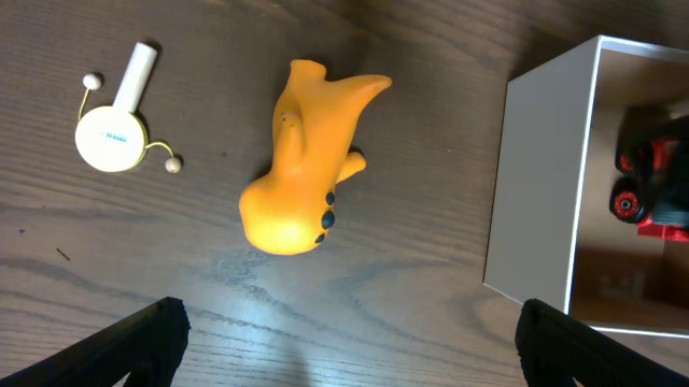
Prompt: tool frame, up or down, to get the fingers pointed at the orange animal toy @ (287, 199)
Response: down

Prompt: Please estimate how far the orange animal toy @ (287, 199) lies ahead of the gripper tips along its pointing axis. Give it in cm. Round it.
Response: about 14 centimeters

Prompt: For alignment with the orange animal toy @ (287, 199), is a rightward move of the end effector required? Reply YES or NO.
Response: NO

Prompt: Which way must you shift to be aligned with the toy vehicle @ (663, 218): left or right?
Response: right

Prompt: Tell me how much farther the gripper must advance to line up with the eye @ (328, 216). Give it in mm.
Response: about 140 millimeters

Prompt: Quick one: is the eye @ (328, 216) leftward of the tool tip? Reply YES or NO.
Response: YES

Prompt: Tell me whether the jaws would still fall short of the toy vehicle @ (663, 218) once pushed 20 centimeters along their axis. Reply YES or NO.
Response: NO

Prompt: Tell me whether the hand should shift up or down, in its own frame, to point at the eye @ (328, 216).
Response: down

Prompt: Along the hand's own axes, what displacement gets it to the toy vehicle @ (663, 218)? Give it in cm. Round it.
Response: right 21 centimeters, down 4 centimeters and forward 13 centimeters

